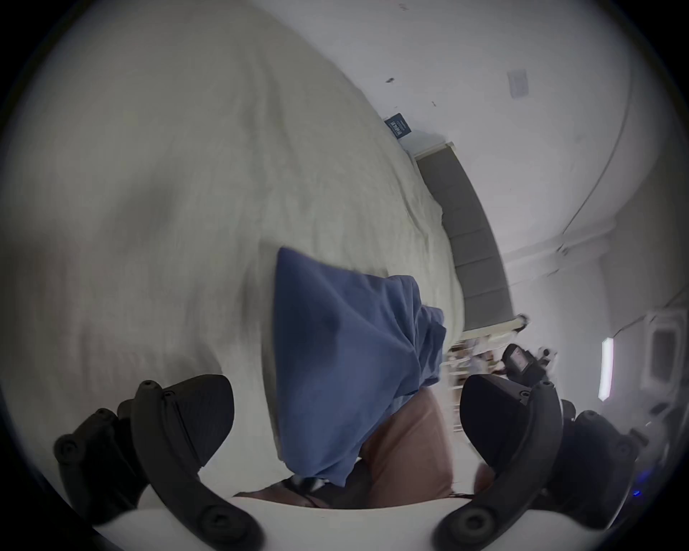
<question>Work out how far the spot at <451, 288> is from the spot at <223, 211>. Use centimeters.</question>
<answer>Approximately 94.9 cm.</answer>
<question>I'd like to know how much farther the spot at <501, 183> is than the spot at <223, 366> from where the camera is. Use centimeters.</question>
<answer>It's 144.2 cm deeper.</answer>
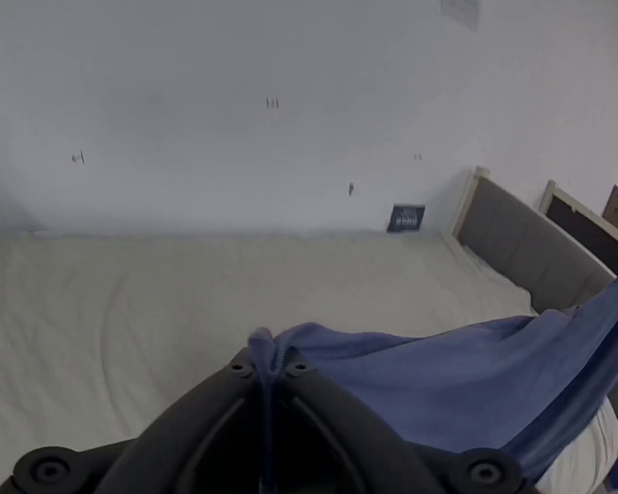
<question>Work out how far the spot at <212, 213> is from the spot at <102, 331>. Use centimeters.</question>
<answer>Approximately 57.0 cm.</answer>
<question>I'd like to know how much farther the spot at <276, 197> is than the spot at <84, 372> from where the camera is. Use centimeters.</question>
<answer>It's 58.5 cm deeper.</answer>
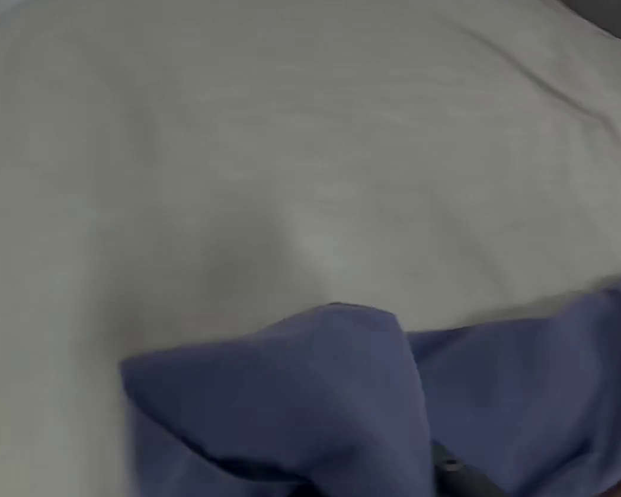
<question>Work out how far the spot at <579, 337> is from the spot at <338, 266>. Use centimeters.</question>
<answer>Approximately 17.2 cm.</answer>
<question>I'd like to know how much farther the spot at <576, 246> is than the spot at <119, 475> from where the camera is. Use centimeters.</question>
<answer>It's 9.5 cm deeper.</answer>
